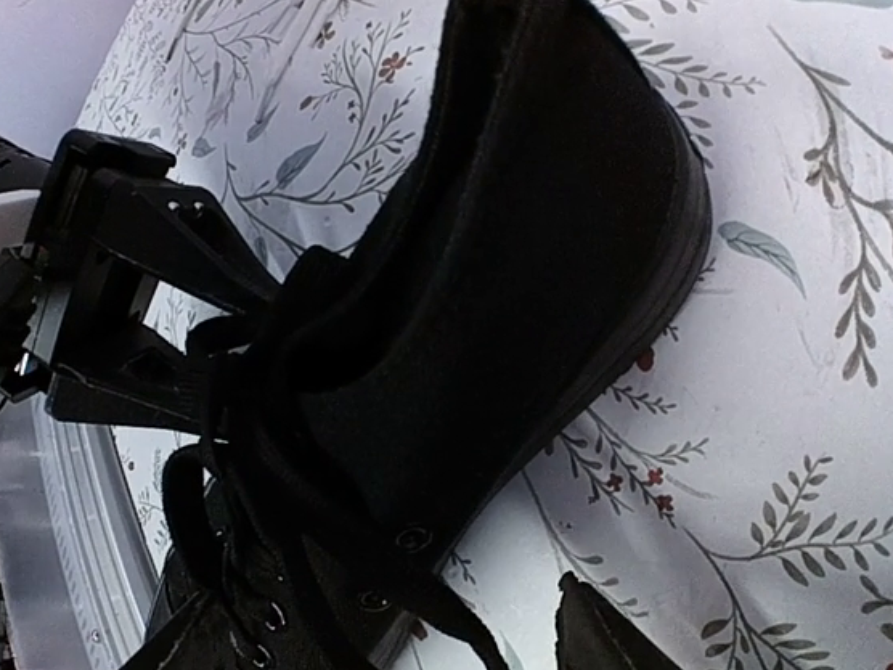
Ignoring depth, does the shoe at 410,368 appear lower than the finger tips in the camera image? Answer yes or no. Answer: no
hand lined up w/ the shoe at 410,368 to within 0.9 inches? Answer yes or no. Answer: no
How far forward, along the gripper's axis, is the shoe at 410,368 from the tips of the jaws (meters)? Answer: 0.015 meters
